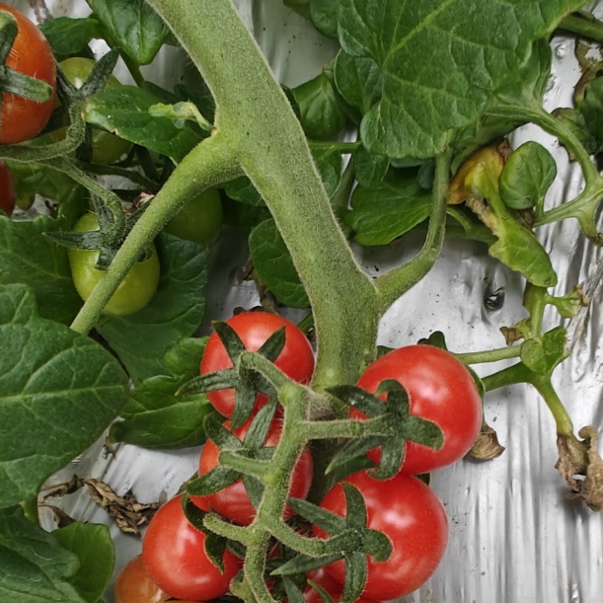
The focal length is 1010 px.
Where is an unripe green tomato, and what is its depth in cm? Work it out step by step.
Location: (129, 283)
Endpoints: (69, 248), (149, 301)
Apparent size = √((149 − 69)² + (301 − 248)²) = 96 px
Real size ≈ 2.4 cm
Distance from the camera = focal length × real size / apparent size = 1010 × 2.4 / 96 = 25.2 cm
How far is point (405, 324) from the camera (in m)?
0.288
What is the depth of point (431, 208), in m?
0.256
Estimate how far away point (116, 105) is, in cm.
22.3
